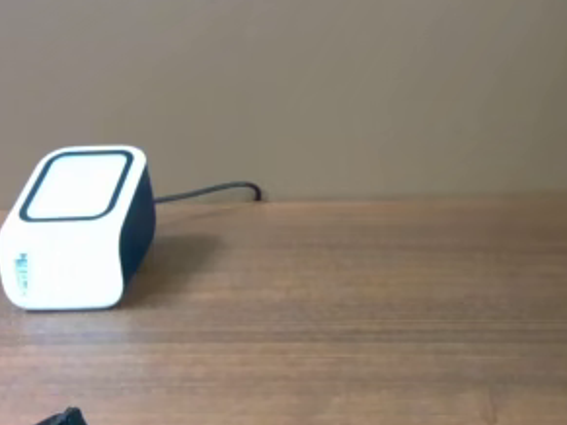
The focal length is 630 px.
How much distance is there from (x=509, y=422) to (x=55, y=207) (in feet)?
1.173

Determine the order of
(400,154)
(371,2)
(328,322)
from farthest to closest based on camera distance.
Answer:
(400,154) > (371,2) > (328,322)

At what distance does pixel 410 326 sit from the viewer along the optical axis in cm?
42.8

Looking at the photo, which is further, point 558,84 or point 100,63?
point 100,63

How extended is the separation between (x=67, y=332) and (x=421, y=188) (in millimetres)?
341

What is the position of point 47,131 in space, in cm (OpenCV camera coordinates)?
(-22.2, -7.8, 65.8)

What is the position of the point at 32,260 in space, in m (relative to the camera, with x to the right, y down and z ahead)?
(-0.175, 0.034, 0.486)

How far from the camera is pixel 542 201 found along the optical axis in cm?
58.3

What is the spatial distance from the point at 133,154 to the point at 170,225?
100 mm

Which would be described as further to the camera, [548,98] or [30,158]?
[30,158]

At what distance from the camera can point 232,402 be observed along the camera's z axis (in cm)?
38.3

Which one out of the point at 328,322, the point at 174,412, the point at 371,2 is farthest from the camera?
the point at 371,2

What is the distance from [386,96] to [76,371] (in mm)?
347

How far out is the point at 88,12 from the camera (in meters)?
0.599

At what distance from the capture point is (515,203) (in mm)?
584

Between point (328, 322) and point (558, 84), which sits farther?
point (558, 84)

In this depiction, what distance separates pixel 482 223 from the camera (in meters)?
0.553

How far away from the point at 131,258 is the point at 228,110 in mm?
181

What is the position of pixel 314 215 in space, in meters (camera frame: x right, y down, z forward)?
(0.032, 0.003, 0.609)

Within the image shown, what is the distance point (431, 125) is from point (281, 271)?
207 mm

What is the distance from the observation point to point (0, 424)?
15.56 inches

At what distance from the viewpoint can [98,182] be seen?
1.714ft

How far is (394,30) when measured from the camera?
1.837ft
